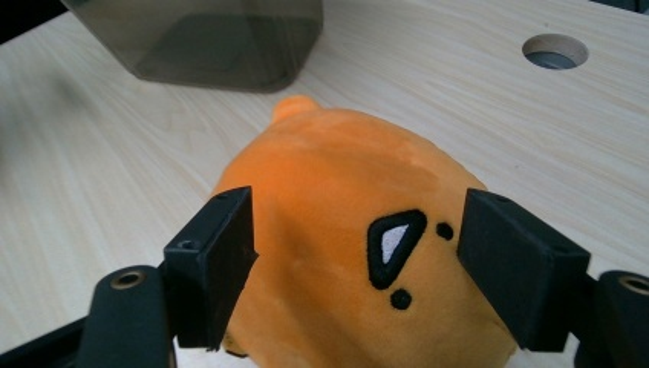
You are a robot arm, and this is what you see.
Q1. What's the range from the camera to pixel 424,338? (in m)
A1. 0.09 m

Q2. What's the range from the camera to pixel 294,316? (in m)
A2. 0.10 m

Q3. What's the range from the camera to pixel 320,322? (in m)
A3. 0.10 m

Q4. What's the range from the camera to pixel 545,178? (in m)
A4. 0.22 m

